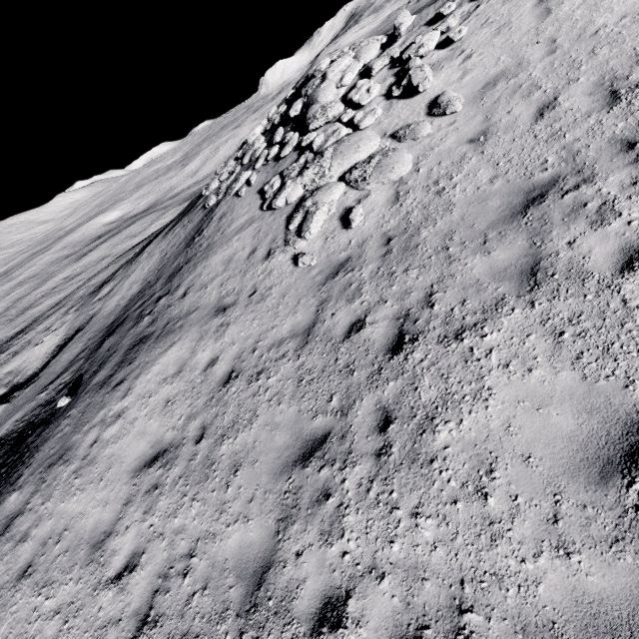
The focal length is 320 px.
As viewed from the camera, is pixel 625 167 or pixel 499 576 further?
pixel 625 167

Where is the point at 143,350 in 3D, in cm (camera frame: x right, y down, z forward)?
(-598, 107, 1084)

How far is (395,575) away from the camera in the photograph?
144 inches

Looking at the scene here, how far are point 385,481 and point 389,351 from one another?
2014 millimetres

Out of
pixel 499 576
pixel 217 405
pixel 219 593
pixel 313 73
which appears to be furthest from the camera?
pixel 313 73

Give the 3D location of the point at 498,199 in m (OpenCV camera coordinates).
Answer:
(3.40, -2.28, 6.06)

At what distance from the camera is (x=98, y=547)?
20.7 feet

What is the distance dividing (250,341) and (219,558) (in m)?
4.30

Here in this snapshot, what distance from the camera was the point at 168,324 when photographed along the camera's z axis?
11.2 meters

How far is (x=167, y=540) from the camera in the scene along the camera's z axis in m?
5.64

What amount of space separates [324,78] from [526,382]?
1358cm

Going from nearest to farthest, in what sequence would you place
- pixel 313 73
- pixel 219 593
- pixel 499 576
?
pixel 499 576 → pixel 219 593 → pixel 313 73

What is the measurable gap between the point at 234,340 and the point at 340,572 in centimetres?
562

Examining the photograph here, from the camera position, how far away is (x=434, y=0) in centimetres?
1425

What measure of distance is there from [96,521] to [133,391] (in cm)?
335

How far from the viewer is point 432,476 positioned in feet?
13.2

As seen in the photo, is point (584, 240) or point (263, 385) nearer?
point (584, 240)

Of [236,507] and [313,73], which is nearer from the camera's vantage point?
[236,507]

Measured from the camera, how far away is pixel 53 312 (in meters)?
34.8

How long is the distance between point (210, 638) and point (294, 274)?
23.1 ft

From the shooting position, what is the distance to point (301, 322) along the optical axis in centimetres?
721

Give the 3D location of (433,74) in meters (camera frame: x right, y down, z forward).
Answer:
(3.39, -7.26, 9.47)

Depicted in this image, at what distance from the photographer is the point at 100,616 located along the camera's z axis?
17.7 ft
